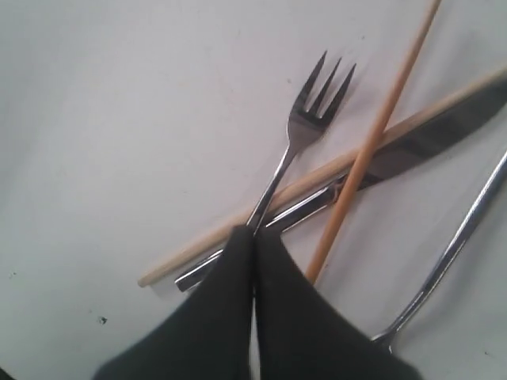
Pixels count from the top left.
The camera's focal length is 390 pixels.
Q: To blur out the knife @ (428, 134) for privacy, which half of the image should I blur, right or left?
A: Right.
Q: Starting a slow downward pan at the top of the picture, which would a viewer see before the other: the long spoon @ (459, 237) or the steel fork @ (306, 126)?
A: The steel fork.
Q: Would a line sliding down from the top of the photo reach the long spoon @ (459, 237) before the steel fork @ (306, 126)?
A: No.
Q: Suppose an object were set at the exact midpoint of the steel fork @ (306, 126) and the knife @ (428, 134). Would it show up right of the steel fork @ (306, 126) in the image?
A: Yes.
